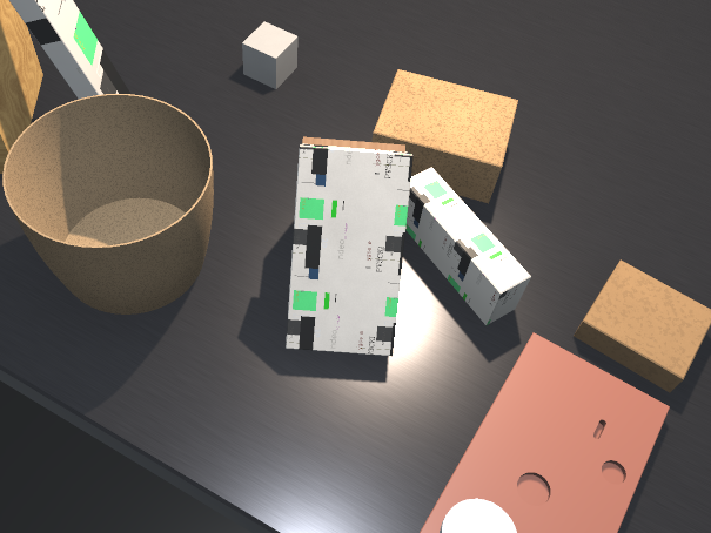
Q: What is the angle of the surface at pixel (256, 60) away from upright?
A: 0 deg
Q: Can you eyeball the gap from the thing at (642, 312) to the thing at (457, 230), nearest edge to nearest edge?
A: 4.1 centimeters
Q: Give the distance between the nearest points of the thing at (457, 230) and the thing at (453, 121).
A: 1.6 centimeters
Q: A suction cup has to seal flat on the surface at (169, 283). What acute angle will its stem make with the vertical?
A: 81 deg
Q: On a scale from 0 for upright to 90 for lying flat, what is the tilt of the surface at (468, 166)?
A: 0 deg
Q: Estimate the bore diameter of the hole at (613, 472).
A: 1.4 centimeters
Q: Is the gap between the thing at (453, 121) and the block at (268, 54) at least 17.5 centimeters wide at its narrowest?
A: nope
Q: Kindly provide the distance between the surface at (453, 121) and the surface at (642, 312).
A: 18.3 centimeters
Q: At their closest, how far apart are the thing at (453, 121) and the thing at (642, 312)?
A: 9.8 centimeters
